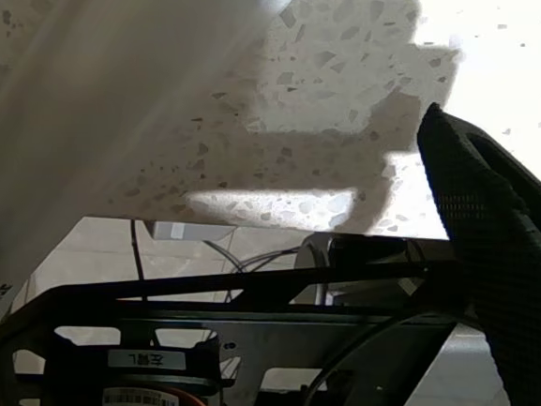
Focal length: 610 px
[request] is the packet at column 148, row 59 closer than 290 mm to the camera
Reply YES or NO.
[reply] YES.
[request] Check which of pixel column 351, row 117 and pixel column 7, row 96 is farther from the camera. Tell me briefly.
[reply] Pixel column 351, row 117, I'd say.
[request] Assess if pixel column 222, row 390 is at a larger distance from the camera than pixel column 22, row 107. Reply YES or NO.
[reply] YES.
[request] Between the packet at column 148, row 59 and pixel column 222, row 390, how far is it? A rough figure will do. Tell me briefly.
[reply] Approximately 274 mm.
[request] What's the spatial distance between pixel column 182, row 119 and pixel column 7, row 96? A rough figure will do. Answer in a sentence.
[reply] They're about 39 mm apart.
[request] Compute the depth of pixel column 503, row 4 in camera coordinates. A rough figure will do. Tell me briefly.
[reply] Estimated at 131 mm.
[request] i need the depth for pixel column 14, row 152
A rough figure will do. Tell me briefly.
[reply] About 125 mm.
